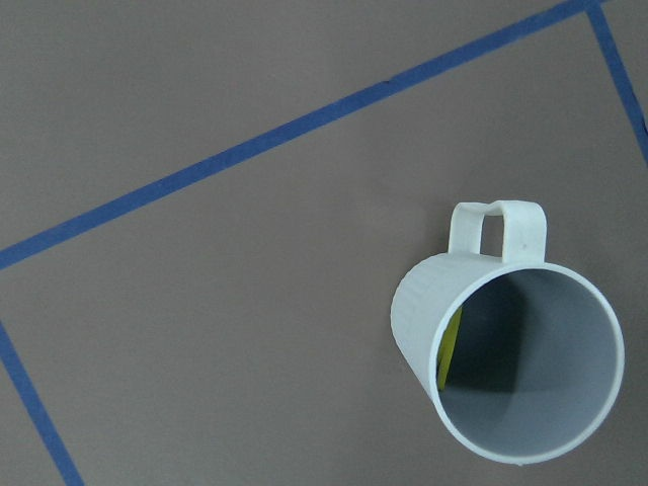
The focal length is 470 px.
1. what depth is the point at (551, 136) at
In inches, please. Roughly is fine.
around 11 in
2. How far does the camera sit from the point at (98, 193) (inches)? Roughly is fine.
around 11 in
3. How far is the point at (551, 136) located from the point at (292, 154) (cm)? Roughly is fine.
around 16 cm
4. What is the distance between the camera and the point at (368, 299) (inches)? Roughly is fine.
around 11 in
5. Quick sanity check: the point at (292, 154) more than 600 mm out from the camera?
no
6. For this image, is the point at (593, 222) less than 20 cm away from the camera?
no
